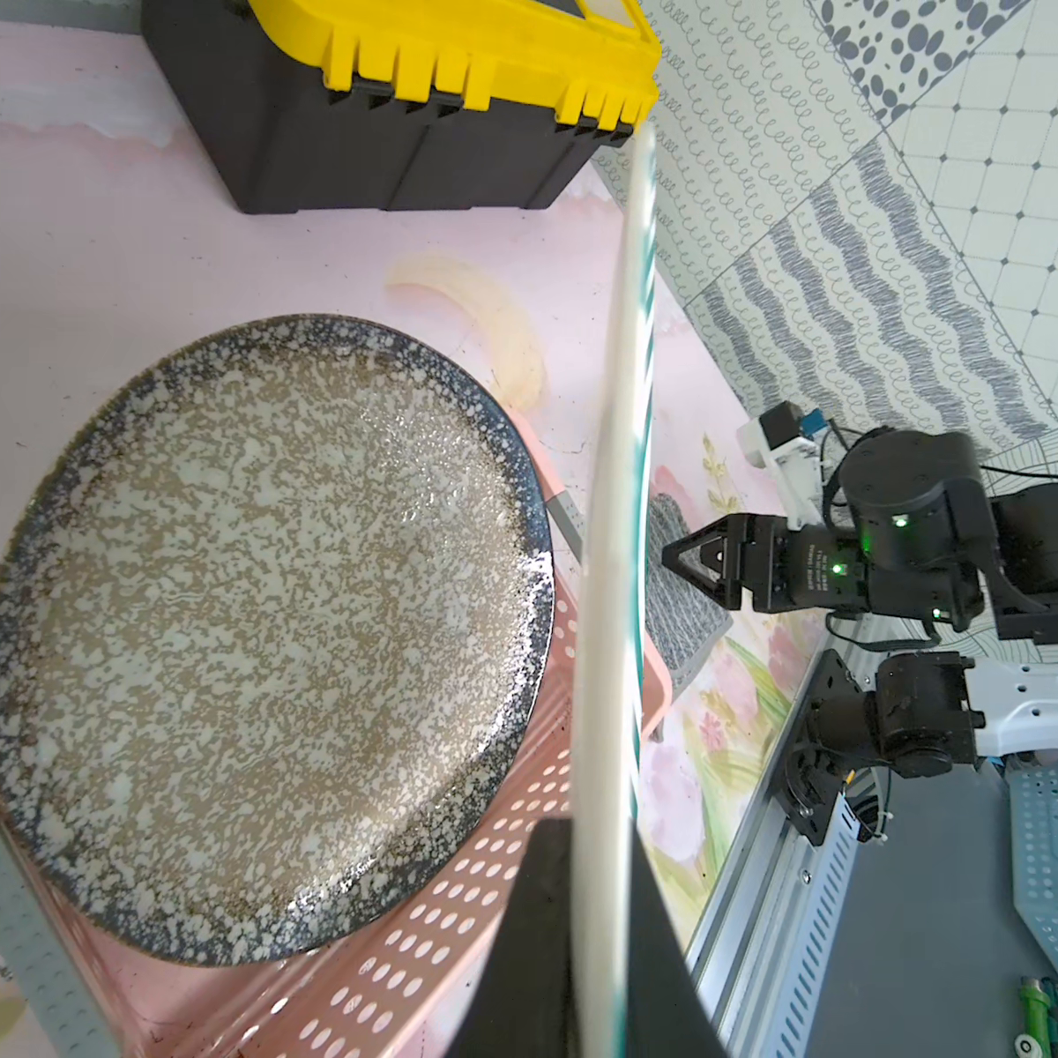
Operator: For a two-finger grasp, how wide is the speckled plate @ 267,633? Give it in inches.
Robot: 10.2 inches, roughly.
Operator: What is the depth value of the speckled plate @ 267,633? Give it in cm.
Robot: Estimated at 26.0 centimeters.
